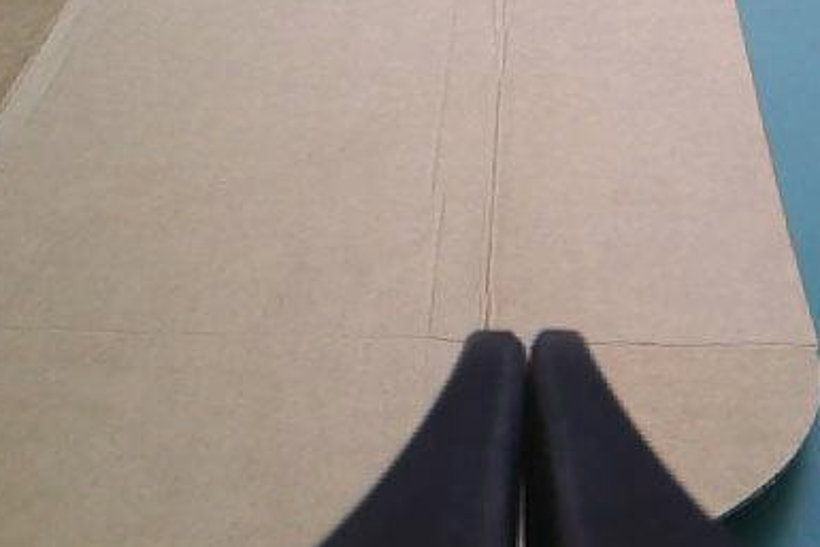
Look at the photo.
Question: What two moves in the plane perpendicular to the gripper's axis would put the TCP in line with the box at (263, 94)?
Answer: Move the gripper 86 millimeters left and 42 millimeters down.

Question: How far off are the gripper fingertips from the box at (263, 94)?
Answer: That's about 253 millimeters.

